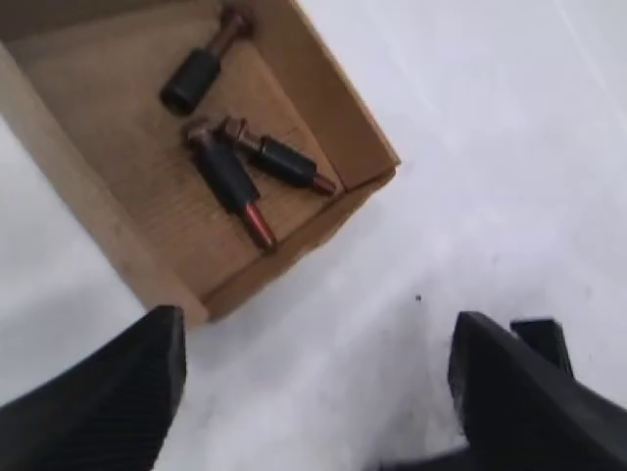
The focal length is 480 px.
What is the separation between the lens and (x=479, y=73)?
1.444 ft

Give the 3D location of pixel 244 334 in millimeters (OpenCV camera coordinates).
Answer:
(-33, 57, 232)

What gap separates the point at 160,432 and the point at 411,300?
220mm

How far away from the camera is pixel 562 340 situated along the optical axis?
0.719 ft

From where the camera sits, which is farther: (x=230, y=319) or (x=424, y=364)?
(x=424, y=364)

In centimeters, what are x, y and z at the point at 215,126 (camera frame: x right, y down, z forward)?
(-5.2, -4.6, 25.4)

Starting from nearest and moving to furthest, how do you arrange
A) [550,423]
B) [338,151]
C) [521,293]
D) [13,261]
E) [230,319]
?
[550,423] < [13,261] < [230,319] < [338,151] < [521,293]

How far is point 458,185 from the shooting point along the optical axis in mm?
369

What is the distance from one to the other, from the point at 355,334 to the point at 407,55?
0.229 m

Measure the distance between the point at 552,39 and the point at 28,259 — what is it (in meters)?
0.575

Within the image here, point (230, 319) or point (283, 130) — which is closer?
point (230, 319)

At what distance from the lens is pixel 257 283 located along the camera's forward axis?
0.214m

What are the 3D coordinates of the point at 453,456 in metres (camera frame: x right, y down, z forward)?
(0.061, 0.107, 0.216)

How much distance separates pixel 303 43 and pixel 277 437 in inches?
7.90

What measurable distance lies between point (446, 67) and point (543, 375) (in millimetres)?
366

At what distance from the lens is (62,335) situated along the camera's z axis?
0.188 meters

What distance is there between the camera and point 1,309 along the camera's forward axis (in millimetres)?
180

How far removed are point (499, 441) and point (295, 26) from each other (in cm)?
22.7

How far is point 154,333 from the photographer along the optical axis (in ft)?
0.326

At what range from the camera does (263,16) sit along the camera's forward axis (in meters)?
0.269

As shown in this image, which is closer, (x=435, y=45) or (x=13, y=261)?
(x=13, y=261)

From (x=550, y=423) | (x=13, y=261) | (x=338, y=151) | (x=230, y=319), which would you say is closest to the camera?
(x=550, y=423)

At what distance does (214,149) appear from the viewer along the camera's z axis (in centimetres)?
23.7
